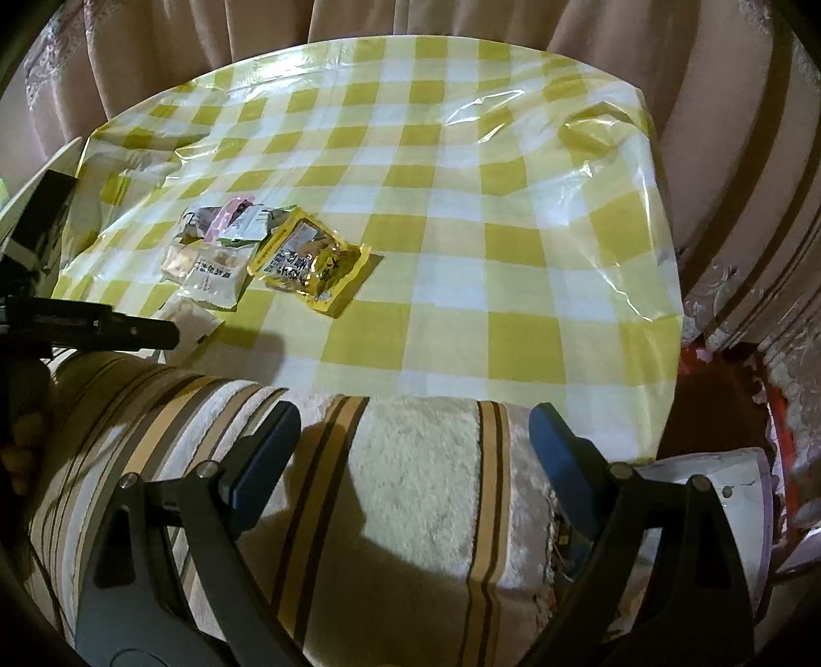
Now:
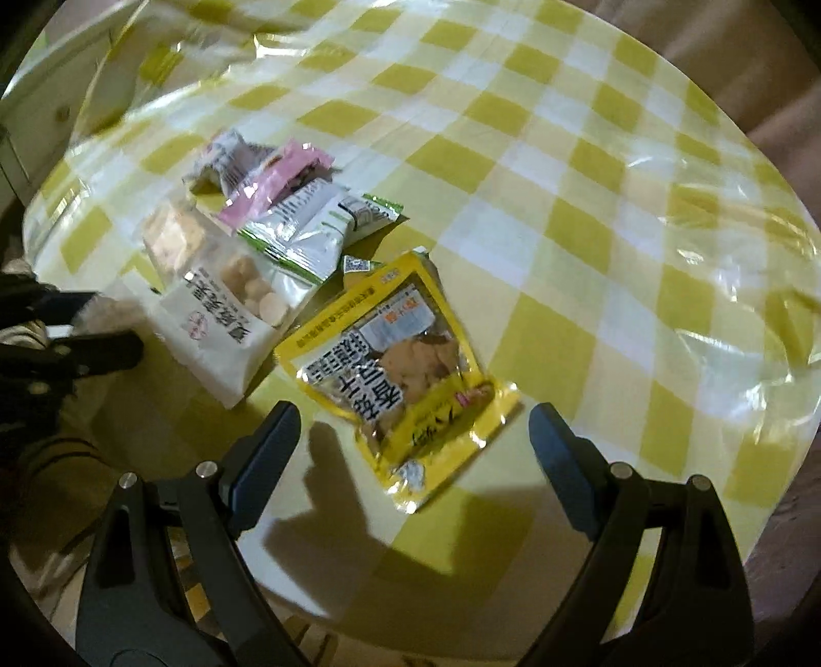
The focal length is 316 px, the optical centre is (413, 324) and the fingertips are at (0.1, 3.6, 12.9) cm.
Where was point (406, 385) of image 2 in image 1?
[309, 256]
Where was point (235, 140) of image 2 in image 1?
[197, 208]
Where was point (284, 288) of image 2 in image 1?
[243, 253]
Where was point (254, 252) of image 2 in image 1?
[224, 249]
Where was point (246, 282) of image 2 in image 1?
[224, 260]
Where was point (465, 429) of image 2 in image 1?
[348, 270]
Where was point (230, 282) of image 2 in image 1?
[217, 260]
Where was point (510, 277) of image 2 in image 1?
[364, 210]
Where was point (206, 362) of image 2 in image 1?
[215, 296]
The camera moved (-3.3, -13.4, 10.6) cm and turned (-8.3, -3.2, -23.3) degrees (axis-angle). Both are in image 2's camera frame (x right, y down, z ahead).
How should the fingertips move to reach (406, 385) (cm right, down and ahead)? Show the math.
Match in image 1: (309, 256)
Lens distortion: small
Without the rotation = (309, 256) rotated by (8.3, 3.2, 23.3) degrees = (369, 175)
Disparity in y = 175 − 385 = -210 px
Pixels from centre = 175 − 324 = -149 px
Depth = (focal length × move down − pixels from centre × move ahead) / disparity = (316 × (-13.4) − (-149) × 10.6) / (-210) = (-4234.4 − (-1579.4)) / (-210) = -2655 / (-210) = 12.6 cm
Right of the camera = (x − centre x) × depth / focal length = (406 − 413) × 12.6 / 316 = -0.3 cm
Down from the camera = (y − centre y) × depth / focal length = (385 − 324) × 12.6 / 316 = 2.4 cm
Offset = (right, down, depth) − fingertips = (-0.3, 2.4, 12.6) − (0.1, 3.6, 12.9) = (-0.4, -1.2, -0.3) cm
Between the fingers? maybe
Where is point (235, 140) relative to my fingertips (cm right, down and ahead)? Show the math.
Match in image 1: (197, 208)
Lens distortion: too large to triangulate
Depth by eye ≈ 16.1 cm
Right of the camera ≈ -12.0 cm
Down from the camera ≈ -12.3 cm
Offset = (right, down, depth) − fingertips = (-12.0, -12.3, 16.1) − (0.1, 3.6, 12.9) = (-12.1, -15.9, 3.2) cm
Between the fingers? no
